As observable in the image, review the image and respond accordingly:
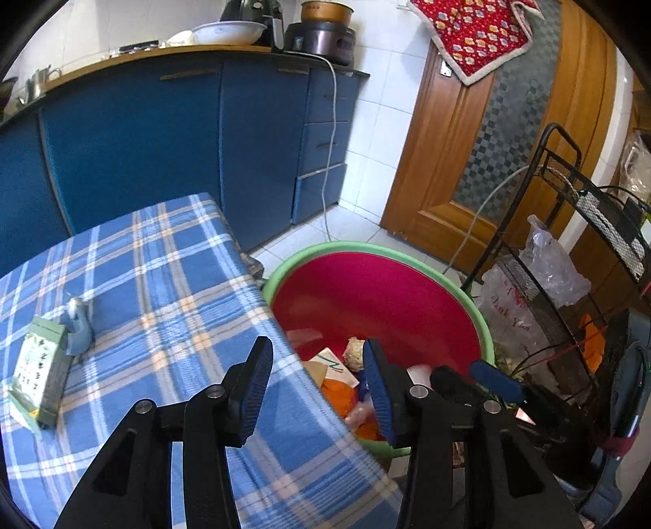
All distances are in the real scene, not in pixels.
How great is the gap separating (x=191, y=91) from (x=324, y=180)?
82.3 centimetres

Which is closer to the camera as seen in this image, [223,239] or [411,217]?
[223,239]

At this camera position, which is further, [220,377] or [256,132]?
[256,132]

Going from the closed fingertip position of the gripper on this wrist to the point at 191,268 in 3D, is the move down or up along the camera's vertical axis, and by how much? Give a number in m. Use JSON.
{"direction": "up", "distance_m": 0.044}

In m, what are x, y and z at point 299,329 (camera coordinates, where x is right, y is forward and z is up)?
(-0.030, 0.361, -0.075)

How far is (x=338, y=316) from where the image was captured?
0.391 metres

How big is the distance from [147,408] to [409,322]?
34.4 cm

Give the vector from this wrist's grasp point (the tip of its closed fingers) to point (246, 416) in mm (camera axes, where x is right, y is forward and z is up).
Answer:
(-24, -59, -11)

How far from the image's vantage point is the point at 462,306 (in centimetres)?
26.5

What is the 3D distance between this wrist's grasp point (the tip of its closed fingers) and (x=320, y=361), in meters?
0.313

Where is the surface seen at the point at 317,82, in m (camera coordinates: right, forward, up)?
(-0.011, 0.727, 0.730)

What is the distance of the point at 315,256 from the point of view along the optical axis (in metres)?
0.287

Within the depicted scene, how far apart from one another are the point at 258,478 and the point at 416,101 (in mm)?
1233

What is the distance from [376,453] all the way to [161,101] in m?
0.702

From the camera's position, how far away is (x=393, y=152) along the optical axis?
1076mm

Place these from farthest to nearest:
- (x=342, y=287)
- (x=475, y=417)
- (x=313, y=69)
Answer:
(x=313, y=69), (x=342, y=287), (x=475, y=417)

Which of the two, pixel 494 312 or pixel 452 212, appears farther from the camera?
pixel 452 212

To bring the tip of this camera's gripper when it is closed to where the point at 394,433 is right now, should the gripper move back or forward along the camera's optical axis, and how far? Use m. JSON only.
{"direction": "back", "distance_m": 0.067}

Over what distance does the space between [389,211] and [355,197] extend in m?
0.237

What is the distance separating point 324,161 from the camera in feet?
3.567

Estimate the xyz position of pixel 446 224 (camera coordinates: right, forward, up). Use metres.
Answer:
(0.592, 1.055, 0.253)

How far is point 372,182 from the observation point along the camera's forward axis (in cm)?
123.6

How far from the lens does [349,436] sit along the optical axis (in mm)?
134

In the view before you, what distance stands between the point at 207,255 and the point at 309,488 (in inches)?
8.46

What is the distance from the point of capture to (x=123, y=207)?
45.0cm

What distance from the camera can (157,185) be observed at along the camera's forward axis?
0.506 meters

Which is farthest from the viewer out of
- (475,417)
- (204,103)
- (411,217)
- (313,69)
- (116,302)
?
(411,217)
